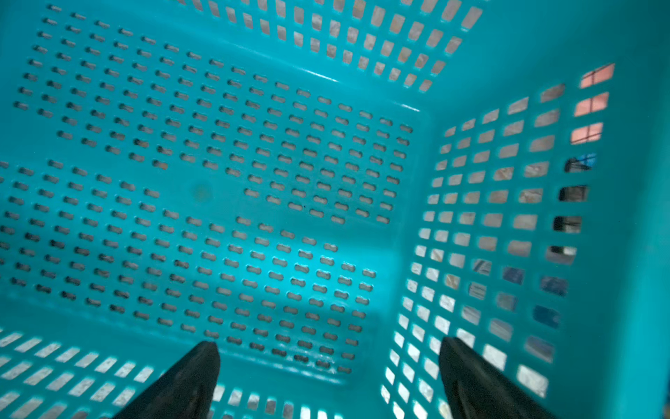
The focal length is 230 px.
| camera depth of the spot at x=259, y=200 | 19.6cm |
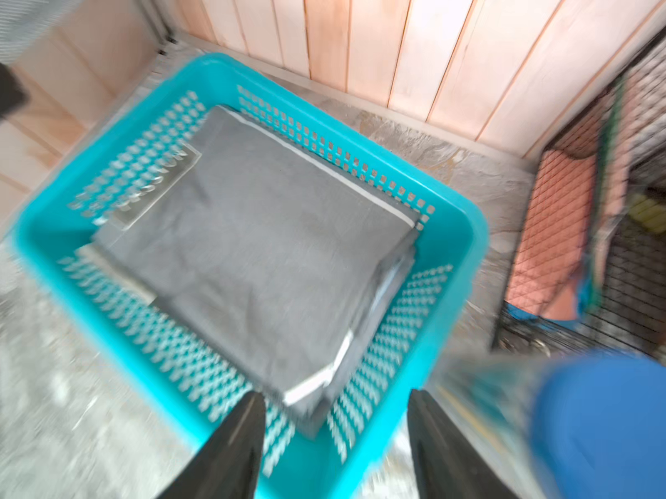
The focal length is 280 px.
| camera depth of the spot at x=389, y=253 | 26.2cm |
